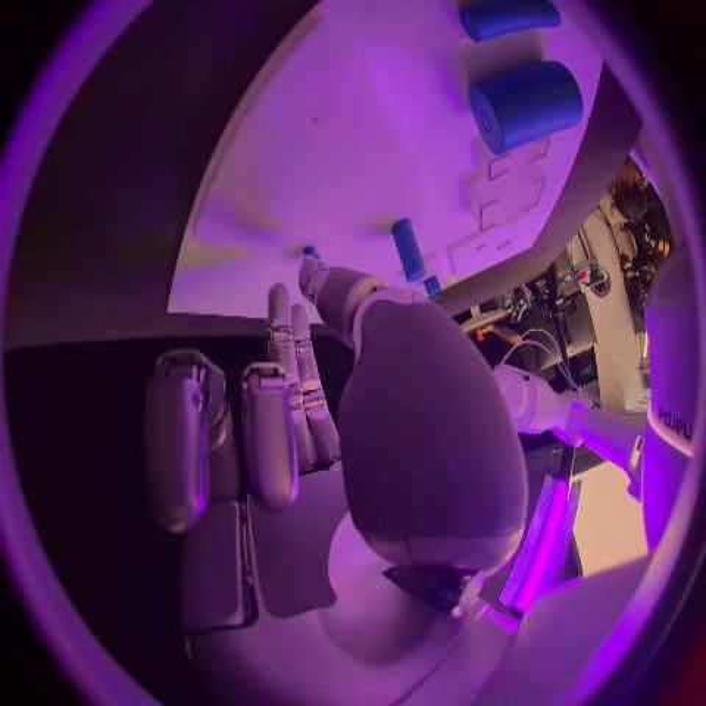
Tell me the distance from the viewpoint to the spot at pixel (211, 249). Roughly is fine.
I'd estimate 4 inches.
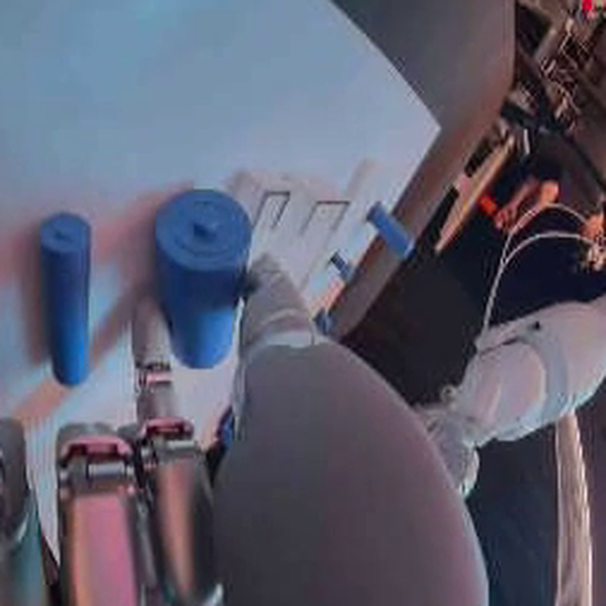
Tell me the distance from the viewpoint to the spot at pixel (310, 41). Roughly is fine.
I'd estimate 5 inches.
